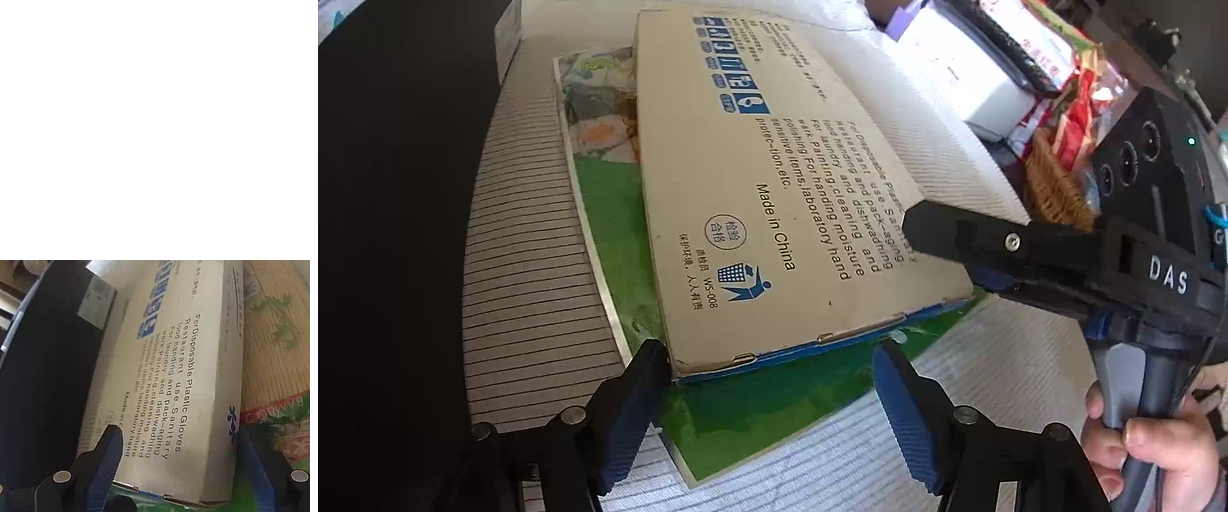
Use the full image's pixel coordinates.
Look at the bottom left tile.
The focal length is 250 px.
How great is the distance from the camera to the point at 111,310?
0.36 meters

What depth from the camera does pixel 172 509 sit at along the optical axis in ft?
0.46

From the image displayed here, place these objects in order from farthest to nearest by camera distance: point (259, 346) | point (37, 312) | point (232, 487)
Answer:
point (37, 312) → point (259, 346) → point (232, 487)

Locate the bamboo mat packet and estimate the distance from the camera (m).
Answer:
(299, 378), 0.118 m

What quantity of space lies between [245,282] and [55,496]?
0.19 m

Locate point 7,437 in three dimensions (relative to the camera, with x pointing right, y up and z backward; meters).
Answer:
(-0.156, -0.057, -0.221)

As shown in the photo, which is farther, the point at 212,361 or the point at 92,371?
the point at 92,371

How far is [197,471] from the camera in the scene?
109mm

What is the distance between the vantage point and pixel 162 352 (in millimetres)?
167

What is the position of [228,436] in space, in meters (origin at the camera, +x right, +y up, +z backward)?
(0.037, -0.026, -0.118)

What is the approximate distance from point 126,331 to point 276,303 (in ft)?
0.45

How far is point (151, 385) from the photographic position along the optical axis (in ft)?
0.54

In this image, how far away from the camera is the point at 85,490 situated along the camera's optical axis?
0.245ft

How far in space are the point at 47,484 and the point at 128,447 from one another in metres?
0.09

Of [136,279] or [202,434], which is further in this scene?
[136,279]

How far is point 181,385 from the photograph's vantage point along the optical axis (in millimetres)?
140

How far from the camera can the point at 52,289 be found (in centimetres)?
28.6

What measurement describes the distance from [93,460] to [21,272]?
6.806ft
